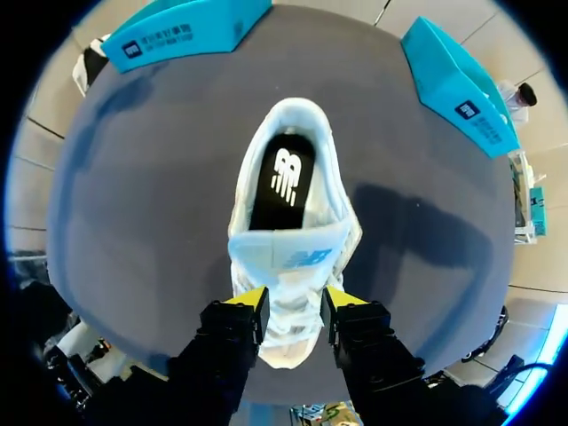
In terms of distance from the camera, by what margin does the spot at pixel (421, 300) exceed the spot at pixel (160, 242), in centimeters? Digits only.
4.5
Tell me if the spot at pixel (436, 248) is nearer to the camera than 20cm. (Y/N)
N
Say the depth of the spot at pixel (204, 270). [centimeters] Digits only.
21.9
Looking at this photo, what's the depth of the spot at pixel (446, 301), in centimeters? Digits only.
26.7
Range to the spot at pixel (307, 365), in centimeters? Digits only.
22.5
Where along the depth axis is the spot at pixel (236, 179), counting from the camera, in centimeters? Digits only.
23.2
